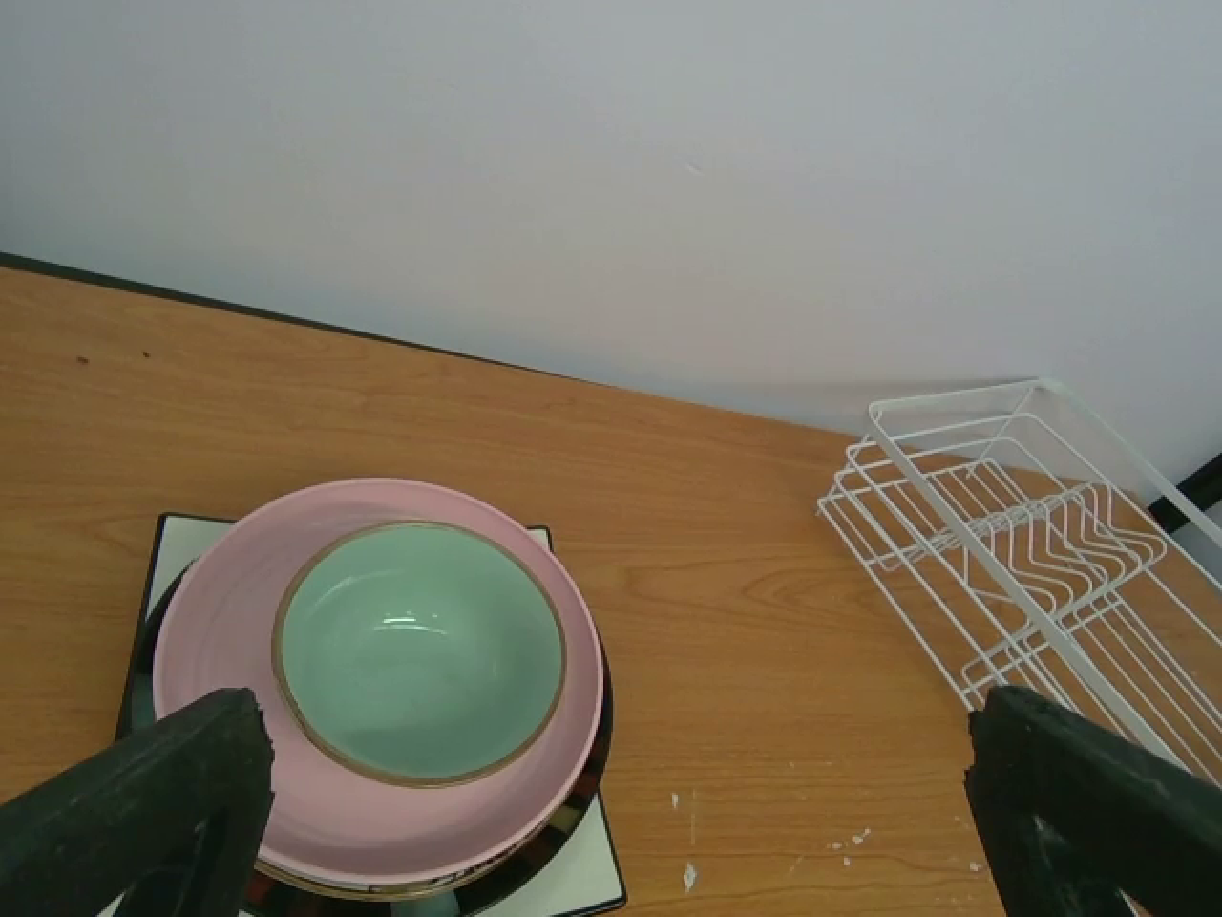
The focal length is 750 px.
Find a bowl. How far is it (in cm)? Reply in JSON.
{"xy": [417, 648], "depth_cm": 34.7}
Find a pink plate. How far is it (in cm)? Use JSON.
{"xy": [346, 830], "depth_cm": 30.3}
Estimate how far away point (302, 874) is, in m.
0.275
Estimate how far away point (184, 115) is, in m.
0.458
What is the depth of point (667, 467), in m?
0.592
